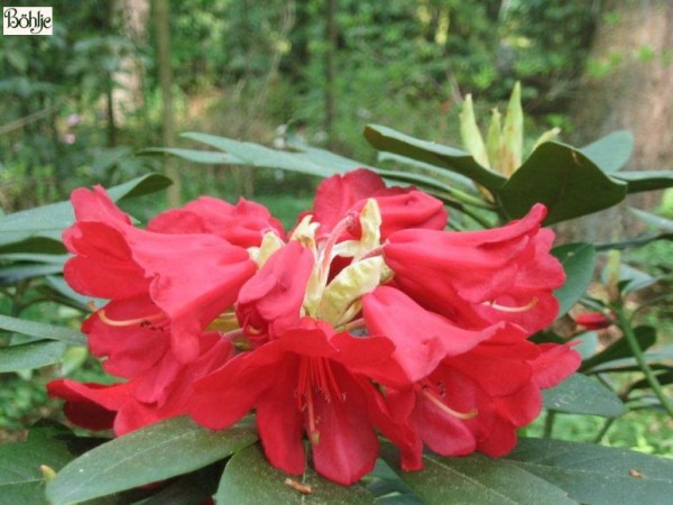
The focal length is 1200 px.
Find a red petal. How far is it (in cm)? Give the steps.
Position in the image: (344, 433)
Edge pixels: (340, 366), (346, 485)
Size in the image = √((346 - 340)² + (485 - 366)²) = 119 px
Physical size ≈ 3.5 cm
Distance = focal length × physical size / size in the image = 1200 × 3.5 / 119 = 35.3 cm
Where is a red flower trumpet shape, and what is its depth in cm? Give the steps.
Position in the image: (306, 398)
Edge pixels: (196, 389), (383, 403)
Size in the image = √((383 - 196)² + (403 - 389)²) = 188 px
Physical size ≈ 5.3 cm
Distance = focal length × physical size / size in the image = 1200 × 5.3 / 188 = 33.8 cm
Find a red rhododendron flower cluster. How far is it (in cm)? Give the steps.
Position in the image: (319, 322)
Edge pixels: (72, 286), (579, 358)
Size in the image = √((579 - 72)² + (358 - 286)²) = 512 px
Physical size ≈ 15.0 cm
Distance = focal length × physical size / size in the image = 1200 × 15.0 / 512 = 35.2 cm
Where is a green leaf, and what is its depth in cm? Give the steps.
Position in the image: (278, 157)
Edge pixels: (182, 135), (366, 166)
Size in the image = √((366 - 182)² + (166 - 135)²) = 187 px
Physical size ≈ 7.3 cm
Distance = focal length × physical size / size in the image = 1200 × 7.3 / 187 = 46.8 cm
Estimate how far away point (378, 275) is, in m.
0.352
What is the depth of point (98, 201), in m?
0.366
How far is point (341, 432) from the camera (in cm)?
35.0
